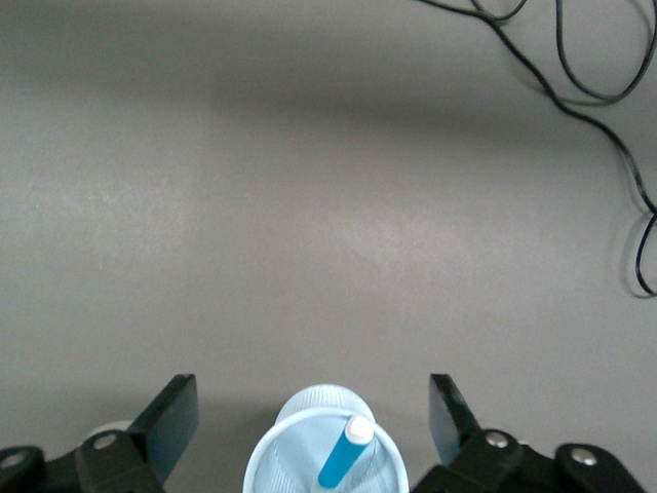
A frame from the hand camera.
Query: What is the Euclidean distance between the spot at pixel (292, 192) and the spot at pixel (545, 51)? (in inches) No need to be exact. Use a full sentence.
Result: Measured in 3D, the distance from the spot at pixel (292, 192) to the spot at pixel (545, 51) is 11 inches.
Query: If you stretched a string from the spot at pixel (456, 203) straight to the spot at pixel (440, 385), how long would it be? (in inches) No need to be exact. Use a full sentence.
Result: The distance separating the spot at pixel (456, 203) and the spot at pixel (440, 385) is roughly 9 inches.
Query: Work out how far the spot at pixel (456, 203) is from the camera's viewpoint. (in inches) No need to be exact. Use a full sentence.
Result: Measured from the camera, the spot at pixel (456, 203) is 14 inches away.
Query: For this image, determine the depth of the spot at pixel (258, 302). (in inches) No need to be exact. Use a full sentence.
Result: From the lens, the spot at pixel (258, 302) is about 13 inches away.
Query: Which is closer to the camera if you compare the spot at pixel (440, 385) and the spot at pixel (545, 51)? Use a full sentence.
Result: Of the spot at pixel (440, 385) and the spot at pixel (545, 51), the shallower in depth is the spot at pixel (440, 385).
Query: distance the spot at pixel (137, 279) and the spot at pixel (314, 157)
(in inches) No need to be exact. Use a full sentence.
Result: A string stretched from the spot at pixel (137, 279) to the spot at pixel (314, 157) would measure 7 inches.
Query: How far does the spot at pixel (314, 157) lie from the point of view of this shot? (in inches) No need to be exact. Use a full sentence.
Result: Looking through the camera, the spot at pixel (314, 157) is about 14 inches away.
